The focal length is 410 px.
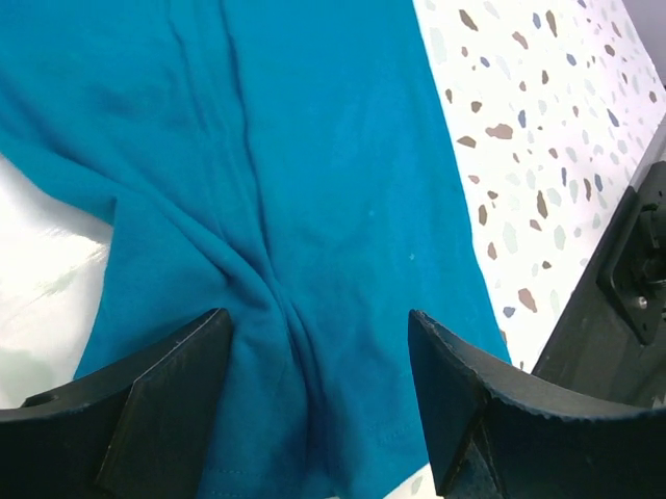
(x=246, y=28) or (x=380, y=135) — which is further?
(x=380, y=135)

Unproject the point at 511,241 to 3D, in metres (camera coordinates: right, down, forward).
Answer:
(0.110, -0.007, 0.259)

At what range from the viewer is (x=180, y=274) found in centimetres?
13.9

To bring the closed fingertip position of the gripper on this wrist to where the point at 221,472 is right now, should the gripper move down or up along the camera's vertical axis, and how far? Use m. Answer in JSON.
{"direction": "down", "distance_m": 0.051}

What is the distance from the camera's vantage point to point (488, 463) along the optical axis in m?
0.074

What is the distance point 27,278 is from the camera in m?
0.124

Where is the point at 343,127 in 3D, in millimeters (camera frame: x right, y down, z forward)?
(2, -61, 198)

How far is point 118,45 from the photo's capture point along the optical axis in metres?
0.147

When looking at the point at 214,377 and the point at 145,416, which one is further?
the point at 214,377

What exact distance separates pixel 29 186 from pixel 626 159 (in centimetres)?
45.4

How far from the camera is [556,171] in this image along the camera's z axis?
30.5cm

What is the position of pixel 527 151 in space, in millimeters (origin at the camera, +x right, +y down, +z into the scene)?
(134, -73, 289)

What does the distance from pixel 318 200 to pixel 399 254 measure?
0.049 m

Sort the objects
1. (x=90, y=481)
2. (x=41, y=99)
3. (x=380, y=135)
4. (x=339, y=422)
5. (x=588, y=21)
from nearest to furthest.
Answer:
(x=90, y=481) → (x=41, y=99) → (x=339, y=422) → (x=380, y=135) → (x=588, y=21)

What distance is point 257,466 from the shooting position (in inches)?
5.70

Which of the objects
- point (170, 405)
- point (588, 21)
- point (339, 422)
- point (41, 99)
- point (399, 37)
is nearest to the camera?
point (170, 405)

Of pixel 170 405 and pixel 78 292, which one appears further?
pixel 78 292

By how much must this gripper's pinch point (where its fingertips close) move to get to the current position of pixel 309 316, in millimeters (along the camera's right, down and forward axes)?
(-4, 2, 20)

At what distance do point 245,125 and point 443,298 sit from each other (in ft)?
0.424

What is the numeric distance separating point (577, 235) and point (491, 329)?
0.134 metres

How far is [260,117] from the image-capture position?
0.570 feet

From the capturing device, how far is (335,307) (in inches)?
6.89

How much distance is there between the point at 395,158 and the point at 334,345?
102 millimetres

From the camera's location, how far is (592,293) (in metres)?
0.297

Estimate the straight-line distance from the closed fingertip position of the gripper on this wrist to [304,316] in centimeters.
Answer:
2.0

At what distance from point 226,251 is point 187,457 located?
70 mm

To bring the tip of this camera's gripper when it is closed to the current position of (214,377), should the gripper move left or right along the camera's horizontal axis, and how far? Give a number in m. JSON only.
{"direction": "left", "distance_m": 0.032}
